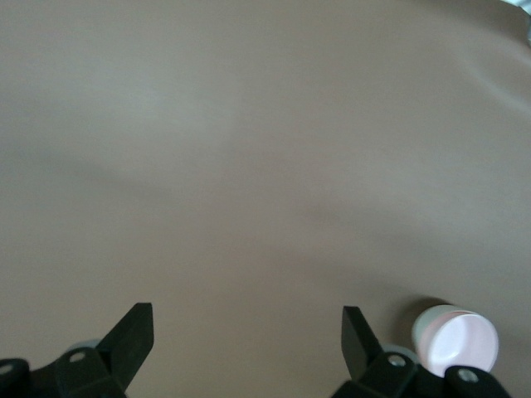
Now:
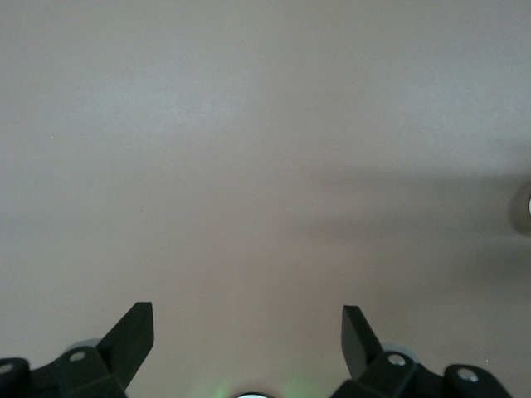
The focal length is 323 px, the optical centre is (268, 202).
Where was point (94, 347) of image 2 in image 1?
on the gripper
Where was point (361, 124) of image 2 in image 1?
[261, 188]
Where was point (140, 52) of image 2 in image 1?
[41, 35]
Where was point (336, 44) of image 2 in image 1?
[256, 95]
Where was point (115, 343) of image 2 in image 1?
on the gripper
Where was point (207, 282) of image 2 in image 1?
[47, 309]
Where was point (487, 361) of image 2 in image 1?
out of view
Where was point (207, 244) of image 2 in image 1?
[58, 266]
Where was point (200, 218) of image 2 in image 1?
[59, 235]
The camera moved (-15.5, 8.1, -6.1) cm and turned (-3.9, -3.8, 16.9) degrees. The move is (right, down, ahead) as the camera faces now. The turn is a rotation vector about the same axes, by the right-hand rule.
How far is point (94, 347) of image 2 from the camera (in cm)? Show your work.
In image 1: it moves with the camera, so can't triangulate
Depth: about 12.2 cm
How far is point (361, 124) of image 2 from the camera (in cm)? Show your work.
In image 1: (261, 188)
Lens distortion: small
Corrected for the turn = (261, 188) rotated by (3.9, 3.8, -16.9) degrees = (275, 166)
Disparity in x = 275 - 361 = -86 px
Pixels from centre = 275 - 268 = 7 px
Depth = (focal length * move right - pixels from centre * move ahead) / disparity = (323 * (-15.5) - 7 * (-6.1)) / (-86) = (-5006.5 - (-42.7)) / (-86) = -4963.8 / (-86) = 57.7 cm
